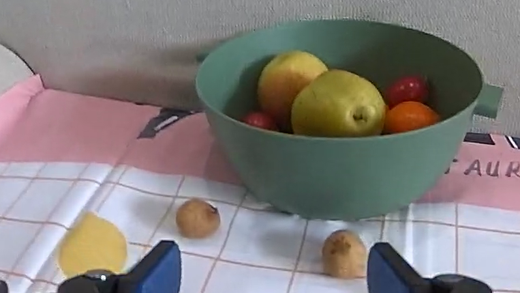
what is distance of the red fruit at (405, 89) to the camera
Report lengths in cm. Answer: 38.8
With the gripper opened to 10 centimeters, will the green bowl fit between the fingers? Answer: No
From this vantage point, how far off is the green bowl? Report lengths in cm. Answer: 28.1
